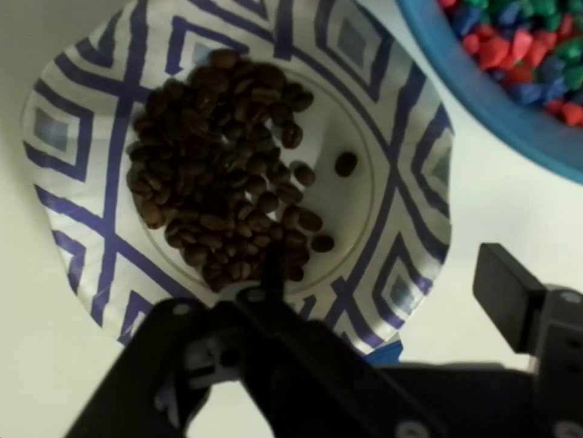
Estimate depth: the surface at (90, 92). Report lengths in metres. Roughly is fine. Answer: I'd estimate 0.15 m.
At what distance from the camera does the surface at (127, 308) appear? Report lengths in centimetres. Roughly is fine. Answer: It's 18 cm away.
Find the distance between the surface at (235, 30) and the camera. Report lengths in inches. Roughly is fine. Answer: Close to 6 in.
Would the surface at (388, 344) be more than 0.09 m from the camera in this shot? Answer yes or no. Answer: Yes
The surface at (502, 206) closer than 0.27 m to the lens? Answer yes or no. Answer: Yes
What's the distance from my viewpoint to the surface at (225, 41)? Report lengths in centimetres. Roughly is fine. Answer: About 16 cm from the camera.
